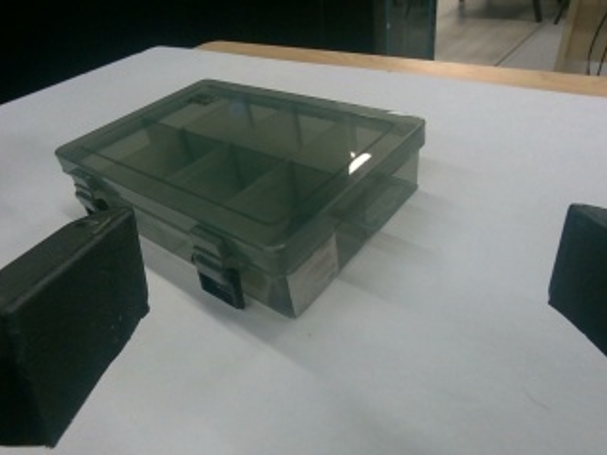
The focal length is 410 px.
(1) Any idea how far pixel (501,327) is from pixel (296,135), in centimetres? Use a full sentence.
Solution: The vector from pixel (501,327) to pixel (296,135) has a length of 15.4 centimeters.
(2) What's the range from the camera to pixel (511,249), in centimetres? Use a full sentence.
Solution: From the lens, pixel (511,249) is about 21.0 centimeters away.
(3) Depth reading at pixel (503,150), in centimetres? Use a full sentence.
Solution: From the viewpoint of this photo, pixel (503,150) is 28.4 centimeters away.
